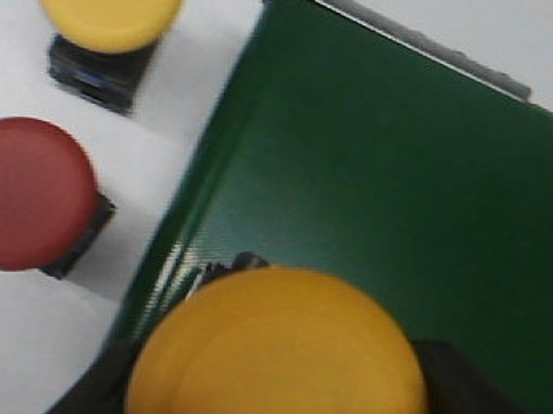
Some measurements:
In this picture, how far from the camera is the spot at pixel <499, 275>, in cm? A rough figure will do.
Close to 22 cm.
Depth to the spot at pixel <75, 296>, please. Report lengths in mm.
Looks like 264 mm.
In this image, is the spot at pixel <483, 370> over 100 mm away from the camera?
yes
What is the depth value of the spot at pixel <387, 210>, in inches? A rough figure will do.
Somewhere near 8 in.
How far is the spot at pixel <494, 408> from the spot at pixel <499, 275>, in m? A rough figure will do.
I get 0.13 m.
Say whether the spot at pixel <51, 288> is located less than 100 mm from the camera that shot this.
no
